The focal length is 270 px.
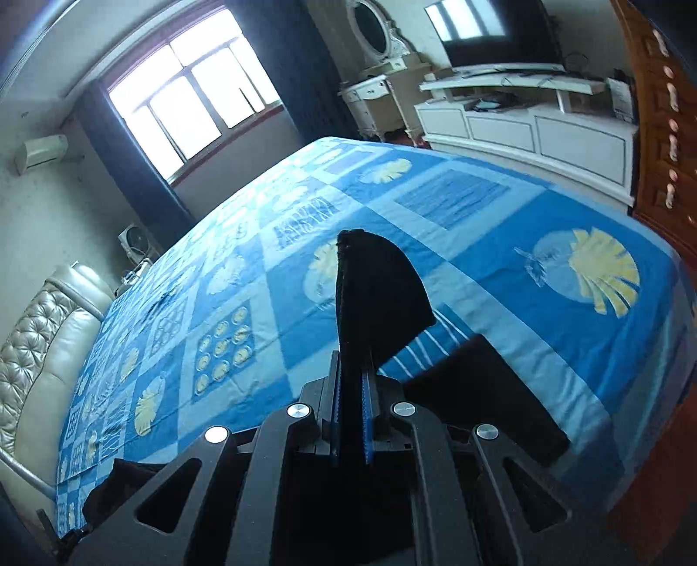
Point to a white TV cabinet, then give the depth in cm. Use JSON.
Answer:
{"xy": [522, 126], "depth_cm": 92.7}

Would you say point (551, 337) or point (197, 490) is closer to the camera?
point (197, 490)

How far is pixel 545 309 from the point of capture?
0.697ft

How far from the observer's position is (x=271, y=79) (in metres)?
2.069

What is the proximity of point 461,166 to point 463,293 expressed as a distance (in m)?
0.351

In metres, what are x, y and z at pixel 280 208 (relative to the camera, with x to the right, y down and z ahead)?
(-0.220, -0.256, 0.769)

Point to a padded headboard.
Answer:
[39,330]

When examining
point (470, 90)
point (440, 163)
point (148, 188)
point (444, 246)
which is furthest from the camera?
point (148, 188)

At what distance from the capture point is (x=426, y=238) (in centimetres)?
36.6

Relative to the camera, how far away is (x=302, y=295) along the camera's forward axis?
0.398 m

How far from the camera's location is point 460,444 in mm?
67

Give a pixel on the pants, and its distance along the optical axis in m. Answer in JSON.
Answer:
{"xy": [487, 383], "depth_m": 0.192}

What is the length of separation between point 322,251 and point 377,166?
0.356 m

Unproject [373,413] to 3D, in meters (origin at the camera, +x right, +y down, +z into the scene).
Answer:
(0.007, 0.039, 0.079)

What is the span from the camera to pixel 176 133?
2209 millimetres

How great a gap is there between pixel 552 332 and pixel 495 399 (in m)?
0.086

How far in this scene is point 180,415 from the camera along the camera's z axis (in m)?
0.336

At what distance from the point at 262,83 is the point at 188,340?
10.421 feet

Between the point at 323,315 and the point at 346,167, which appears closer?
the point at 323,315

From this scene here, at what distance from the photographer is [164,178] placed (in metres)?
2.272
